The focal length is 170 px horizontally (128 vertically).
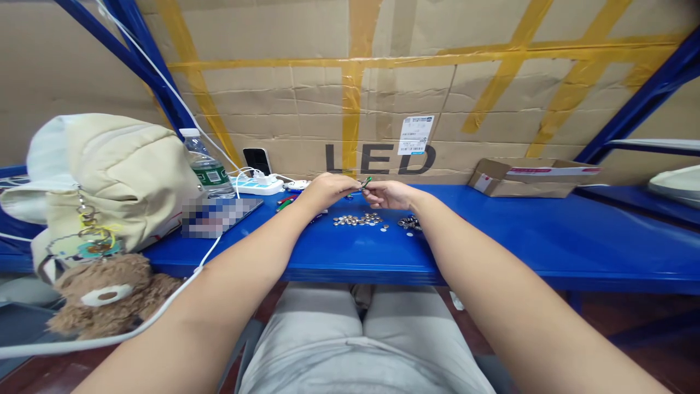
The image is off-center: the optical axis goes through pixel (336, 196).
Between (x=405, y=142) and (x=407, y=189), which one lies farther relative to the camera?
(x=405, y=142)

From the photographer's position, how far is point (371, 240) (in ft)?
1.03

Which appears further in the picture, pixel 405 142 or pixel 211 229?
pixel 405 142

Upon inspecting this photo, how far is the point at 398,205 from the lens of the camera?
0.33 meters

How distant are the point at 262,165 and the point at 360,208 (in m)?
0.41

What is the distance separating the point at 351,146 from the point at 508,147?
1.462ft

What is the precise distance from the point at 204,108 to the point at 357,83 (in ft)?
1.32

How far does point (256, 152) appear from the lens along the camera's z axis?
0.59 m

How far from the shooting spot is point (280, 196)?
0.52 m

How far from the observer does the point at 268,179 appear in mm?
494

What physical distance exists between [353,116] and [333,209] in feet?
1.07

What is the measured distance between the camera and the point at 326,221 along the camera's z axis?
1.186ft

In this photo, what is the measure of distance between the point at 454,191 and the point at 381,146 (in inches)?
12.46

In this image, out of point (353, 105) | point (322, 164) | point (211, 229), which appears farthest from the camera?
point (322, 164)

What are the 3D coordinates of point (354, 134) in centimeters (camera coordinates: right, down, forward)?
(5.1, -23.4, 48.7)

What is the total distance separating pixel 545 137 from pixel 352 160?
1.728 ft

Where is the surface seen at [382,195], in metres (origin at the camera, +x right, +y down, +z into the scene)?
(0.096, -0.007, 0.356)

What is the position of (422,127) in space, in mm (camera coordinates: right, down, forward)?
(233, -250, 466)

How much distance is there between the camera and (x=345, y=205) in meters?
0.43

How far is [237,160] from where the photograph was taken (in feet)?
1.77

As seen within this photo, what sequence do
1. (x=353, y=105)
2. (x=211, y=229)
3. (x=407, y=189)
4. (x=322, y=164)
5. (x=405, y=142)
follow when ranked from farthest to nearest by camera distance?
(x=322, y=164) → (x=405, y=142) → (x=353, y=105) → (x=211, y=229) → (x=407, y=189)

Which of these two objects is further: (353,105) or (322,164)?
(322,164)

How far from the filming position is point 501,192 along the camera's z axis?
0.47 m
